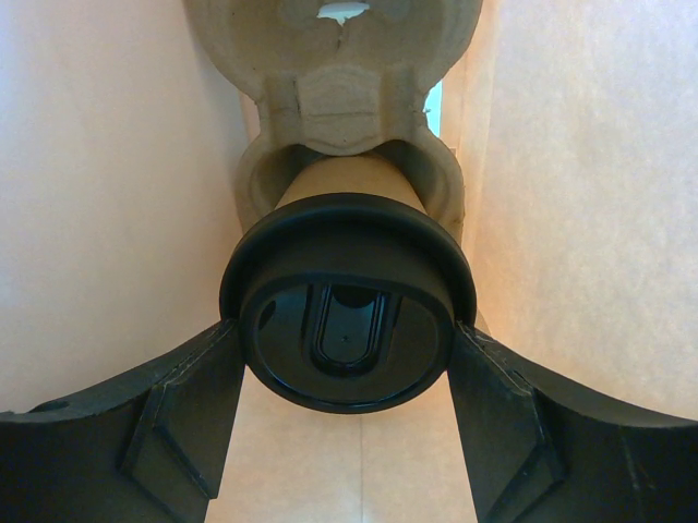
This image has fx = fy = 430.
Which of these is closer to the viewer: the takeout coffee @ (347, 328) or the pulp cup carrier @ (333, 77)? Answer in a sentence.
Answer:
That's the takeout coffee.
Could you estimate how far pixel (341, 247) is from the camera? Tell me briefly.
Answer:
About 12.5 centimetres.
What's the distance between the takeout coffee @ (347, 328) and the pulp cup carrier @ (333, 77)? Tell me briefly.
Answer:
About 10.9 centimetres apart.
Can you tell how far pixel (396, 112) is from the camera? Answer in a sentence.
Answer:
It's 19.1 centimetres away.
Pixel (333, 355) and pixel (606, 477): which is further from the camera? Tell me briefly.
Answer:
Pixel (333, 355), by depth.
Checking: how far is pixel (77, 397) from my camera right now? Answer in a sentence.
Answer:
The depth is 7.8 centimetres.
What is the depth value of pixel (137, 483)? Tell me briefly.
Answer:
7.3 centimetres or so.
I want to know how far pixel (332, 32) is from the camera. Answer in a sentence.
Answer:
Its depth is about 18.2 centimetres.
